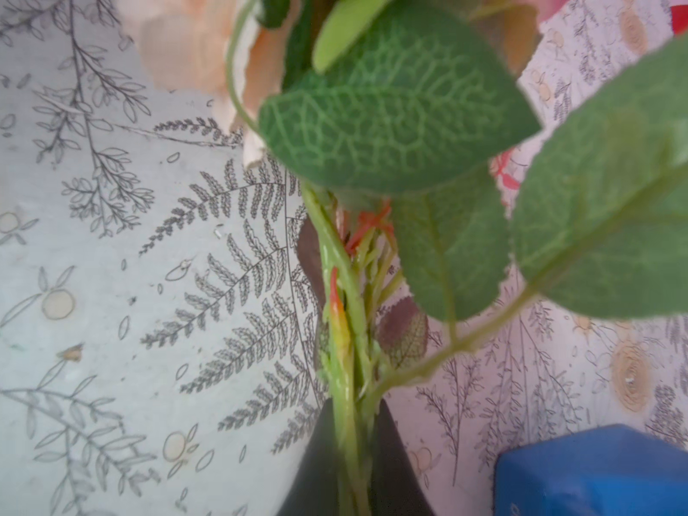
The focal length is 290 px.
[request] Which one is closer up, the blue dispenser near (626, 473) or point (108, 136)?
A. point (108, 136)
B. the blue dispenser near (626, 473)
[reply] A
[request] Report the depth value at point (178, 201).
A. 19.1 cm
B. 11.0 cm
[reply] B
[request] What's the camera's distance to point (230, 340)?
A. 15.9 cm
B. 11.0 cm
C. 7.6 cm
D. 22.9 cm
[reply] B
[request] Camera-to-point (332, 451) range?
A. 10.3 cm
B. 3.6 cm
C. 5.1 cm
D. 7.2 cm
[reply] D
[request] In the actual world, the blue dispenser near (626, 473) is how far from point (108, 136)?
A. 36.9 cm
B. 54.4 cm
C. 25.1 cm
[reply] C
[request] What's the straight distance from point (167, 221) over to point (230, 340)?
A. 3.0 cm
B. 1.9 cm
C. 4.7 cm
[reply] C
[request] Camera distance of point (127, 366)?
A. 9.9 cm
B. 3.5 cm
C. 2.1 cm
D. 5.9 cm
[reply] A
